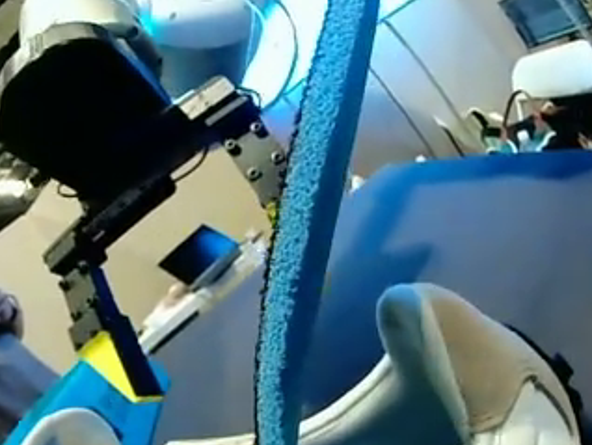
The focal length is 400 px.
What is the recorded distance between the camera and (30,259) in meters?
2.198

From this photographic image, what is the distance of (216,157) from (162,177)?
215.4cm

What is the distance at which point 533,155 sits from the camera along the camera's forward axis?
43.5cm

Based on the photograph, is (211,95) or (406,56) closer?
(211,95)

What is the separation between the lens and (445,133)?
6.676 feet

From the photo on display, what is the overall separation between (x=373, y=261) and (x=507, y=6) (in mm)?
2406

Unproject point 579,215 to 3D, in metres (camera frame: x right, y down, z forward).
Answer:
(0.238, -0.021, 0.271)

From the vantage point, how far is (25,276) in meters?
2.126

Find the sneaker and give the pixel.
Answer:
(492, 414)

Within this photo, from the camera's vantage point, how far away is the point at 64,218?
7.649 feet

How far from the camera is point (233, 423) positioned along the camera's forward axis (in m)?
0.354

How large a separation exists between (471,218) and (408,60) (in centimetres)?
185.9

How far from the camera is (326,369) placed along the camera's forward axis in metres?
0.337

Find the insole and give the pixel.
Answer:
(306, 188)

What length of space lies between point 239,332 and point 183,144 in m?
0.472

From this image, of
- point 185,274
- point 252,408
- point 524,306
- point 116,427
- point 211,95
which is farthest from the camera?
point 185,274

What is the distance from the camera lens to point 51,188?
2.305 meters

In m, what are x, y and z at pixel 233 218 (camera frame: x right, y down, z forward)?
(-0.370, -0.027, 2.346)

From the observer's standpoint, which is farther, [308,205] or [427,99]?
[427,99]
